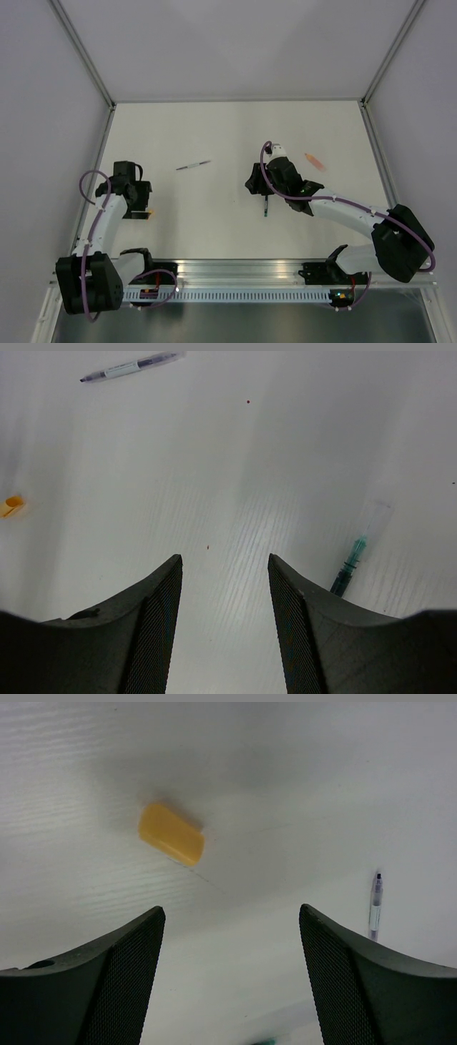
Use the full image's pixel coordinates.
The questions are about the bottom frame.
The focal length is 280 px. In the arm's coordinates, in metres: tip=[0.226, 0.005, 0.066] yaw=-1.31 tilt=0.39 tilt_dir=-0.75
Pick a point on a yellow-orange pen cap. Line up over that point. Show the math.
Yellow-orange pen cap: pixel (171, 834)
Going straight down, the gripper lands at: (201, 850)
Gap right in the image ≈ -0.021 m
Gap up in the image ≈ 0.027 m
Image right, in the arm's axes = (cos(yaw), sin(yaw)) = (cos(-1.31), sin(-1.31)) = (0.258, -0.966)
Image up, in the arm's axes = (-sin(yaw), cos(yaw)) = (0.966, 0.258)
Move = gap right × image right + gap up × image up = -0.021 × (0.258, -0.966) + 0.027 × (0.966, 0.258) = (0.021, 0.027) m
Target = tip + move = (0.226, 0.005) + (0.021, 0.027) = (0.247, 0.032) m
Distance to move = √(0.021² + 0.027²) = 0.034 m
Already lined up (within 0.02 m)? 0.034 ≥ 0.02, so no
